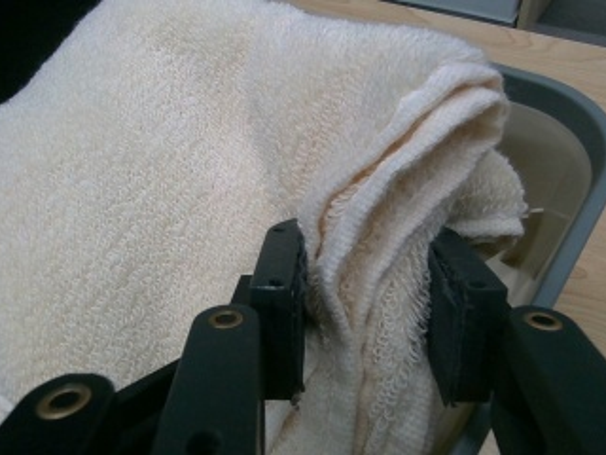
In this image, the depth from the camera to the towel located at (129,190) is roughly 0.117 m.
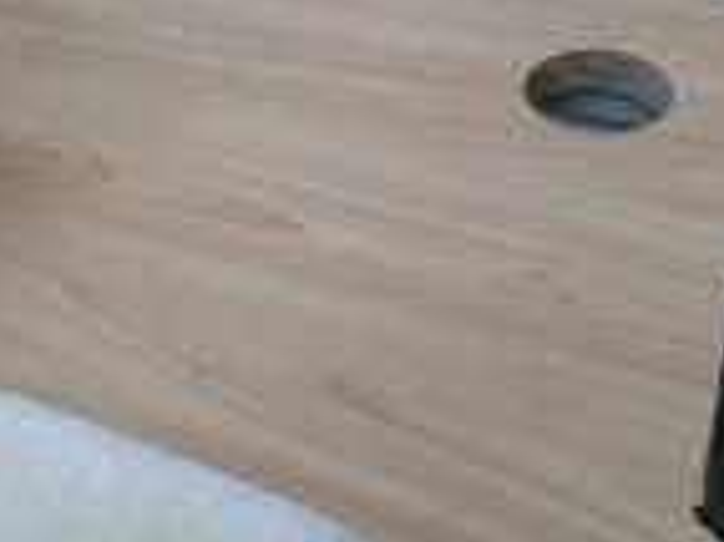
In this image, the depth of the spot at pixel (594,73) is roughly 0.388 m.
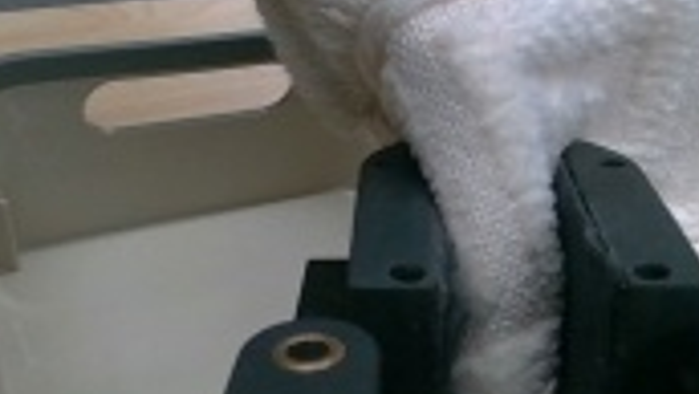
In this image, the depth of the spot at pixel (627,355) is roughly 0.076 m.
